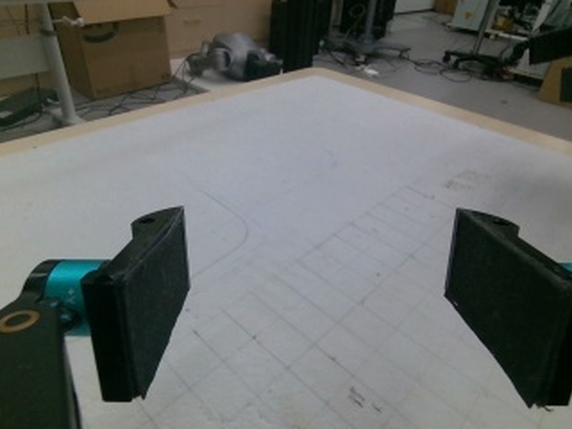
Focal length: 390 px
Seen from the camera, the surface at [217, 129] lies at a depth of 40.3 centimetres.
The camera's distance to the surface at [218, 235] comes out to 26.3 centimetres.
The Euclidean distance from the surface at [304, 124] to the surface at [138, 40] measures 216.4 centimetres.
Between the surface at [218, 235] and the surface at [524, 322], the distance is 21.0 centimetres.
